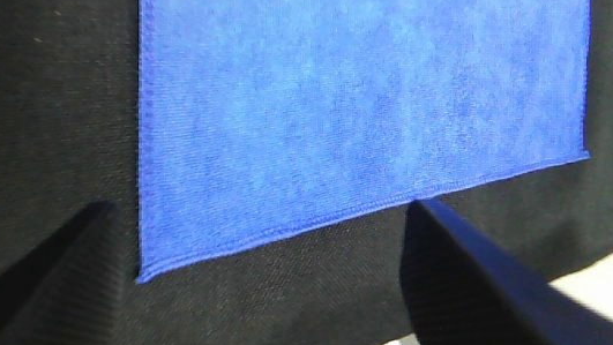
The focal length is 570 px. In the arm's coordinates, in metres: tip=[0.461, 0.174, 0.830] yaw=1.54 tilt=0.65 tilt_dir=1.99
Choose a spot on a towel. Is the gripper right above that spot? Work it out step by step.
Towel: at (357, 37)
Where the gripper would land: (97, 156)
Offset right in the picture ≈ 0.130 m
Offset up in the picture ≈ 0.044 m
Picture right, in the arm's axes = (cos(yaw), sin(yaw)) = (cos(1.54), sin(1.54)) = (0.031, 1.000)
Picture up, in the arm's axes = (-sin(yaw), cos(yaw)) = (-1.000, 0.031)
Move = offset right × picture right + offset up × picture up = 0.130 × (0.031, 1.000) + 0.044 × (-1.000, 0.031) = (-0.040, 0.131) m
Target = tip + move = (0.461, 0.174) + (-0.040, 0.131) = (0.421, 0.305) m
Length of the move = √((-0.040)² + 0.131²) = 0.137 m
Lined up (within 0.02 m)? 0.137 ≥ 0.02, so no
